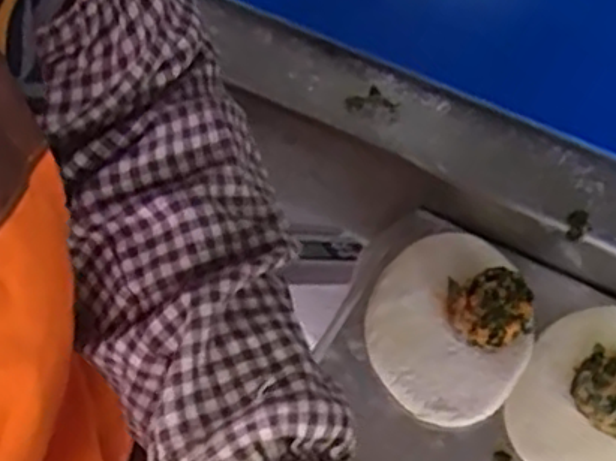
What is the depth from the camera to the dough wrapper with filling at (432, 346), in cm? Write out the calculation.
Edges: (448, 232), (448, 427)
Physical size parallel to the image plane ≈ 10.2 cm
Size in pixels = 427 - 232 = 195 px
Focal length ≈ 880 px
Depth = focal length * physical size / size in pixels = 880 * 10.2 / 195 = 46.0 cm
